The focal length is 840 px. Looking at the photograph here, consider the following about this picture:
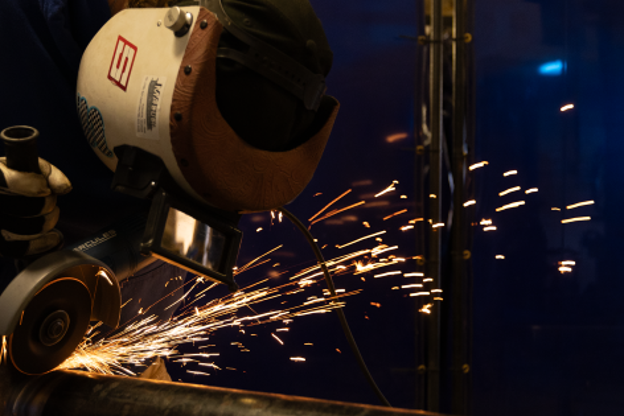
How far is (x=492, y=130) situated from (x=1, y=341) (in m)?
2.19

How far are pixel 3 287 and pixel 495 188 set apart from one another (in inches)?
73.7

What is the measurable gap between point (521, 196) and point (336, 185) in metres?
0.66

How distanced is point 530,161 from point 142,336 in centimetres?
175

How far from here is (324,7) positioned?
278cm

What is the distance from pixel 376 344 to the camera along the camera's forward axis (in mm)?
2871

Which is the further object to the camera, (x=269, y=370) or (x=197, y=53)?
(x=269, y=370)

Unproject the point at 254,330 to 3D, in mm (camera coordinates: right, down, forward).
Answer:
(-189, 403, 2731)

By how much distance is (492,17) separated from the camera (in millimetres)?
2903

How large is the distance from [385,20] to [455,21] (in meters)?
0.23

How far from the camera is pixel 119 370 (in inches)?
62.1

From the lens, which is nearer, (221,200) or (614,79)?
(221,200)

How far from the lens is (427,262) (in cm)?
287

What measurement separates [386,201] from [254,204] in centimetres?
171

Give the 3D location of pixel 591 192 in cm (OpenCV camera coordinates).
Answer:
(99, -5, 302)

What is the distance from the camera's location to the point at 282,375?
109 inches

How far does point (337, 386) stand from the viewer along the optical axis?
9.28 ft

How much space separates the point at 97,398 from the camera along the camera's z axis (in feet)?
3.22

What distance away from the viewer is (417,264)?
9.44ft

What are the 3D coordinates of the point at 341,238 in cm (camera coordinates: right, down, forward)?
(10, 10, 284)

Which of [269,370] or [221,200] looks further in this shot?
[269,370]
